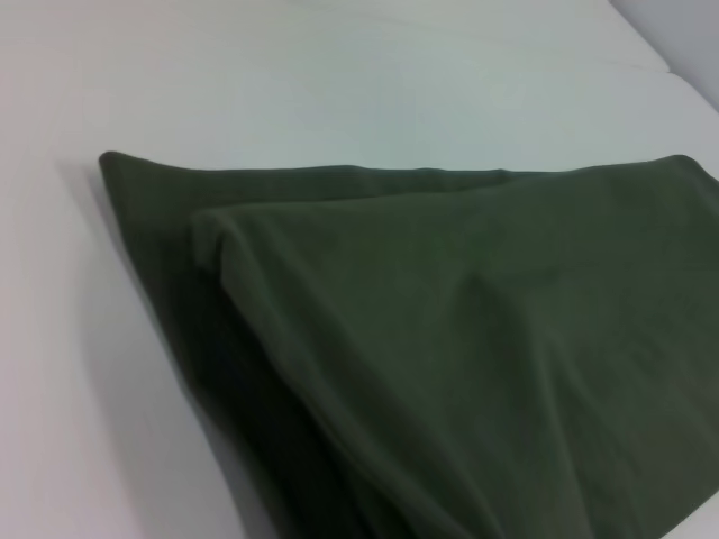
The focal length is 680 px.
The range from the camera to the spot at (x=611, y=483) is 31.2 cm.
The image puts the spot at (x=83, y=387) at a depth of 22.0 cm.
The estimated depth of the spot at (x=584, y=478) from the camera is 30.5 cm.
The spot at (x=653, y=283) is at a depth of 45.2 cm.
